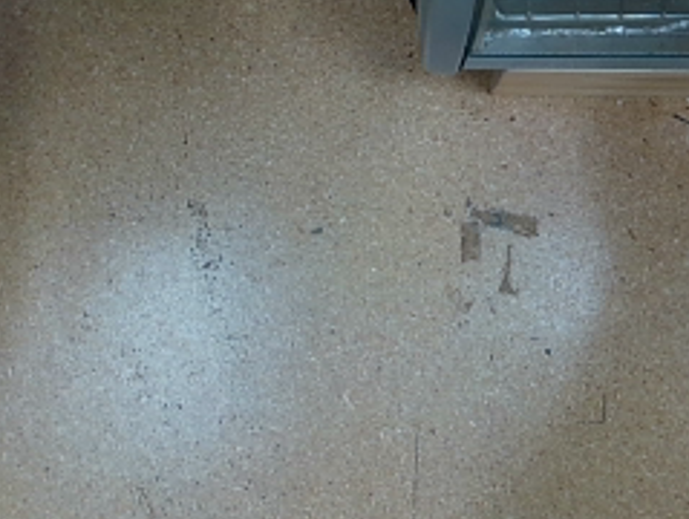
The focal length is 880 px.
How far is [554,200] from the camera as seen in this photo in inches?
19.99

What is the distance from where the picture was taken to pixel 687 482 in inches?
19.88

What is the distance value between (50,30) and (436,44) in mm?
247

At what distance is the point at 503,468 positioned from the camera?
509mm

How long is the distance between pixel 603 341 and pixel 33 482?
1.112ft

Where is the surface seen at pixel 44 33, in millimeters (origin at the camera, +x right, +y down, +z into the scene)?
(-174, -131, 518)

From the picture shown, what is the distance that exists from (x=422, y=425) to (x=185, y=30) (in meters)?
0.267

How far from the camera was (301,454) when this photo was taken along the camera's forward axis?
51.3cm

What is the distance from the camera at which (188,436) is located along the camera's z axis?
515 millimetres

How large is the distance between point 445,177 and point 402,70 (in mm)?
67

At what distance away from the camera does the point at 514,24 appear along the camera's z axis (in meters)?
0.421

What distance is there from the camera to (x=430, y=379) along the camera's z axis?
1.674 feet

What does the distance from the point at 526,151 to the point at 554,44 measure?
3.65 inches

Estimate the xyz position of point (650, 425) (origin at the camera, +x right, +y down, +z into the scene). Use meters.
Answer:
(0.175, 0.095, 0.506)

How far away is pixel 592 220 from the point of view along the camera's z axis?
0.507m

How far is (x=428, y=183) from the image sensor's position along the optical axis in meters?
0.510

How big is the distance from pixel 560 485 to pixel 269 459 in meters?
0.168

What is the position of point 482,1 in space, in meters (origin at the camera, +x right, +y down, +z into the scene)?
(0.056, -0.104, 0.354)
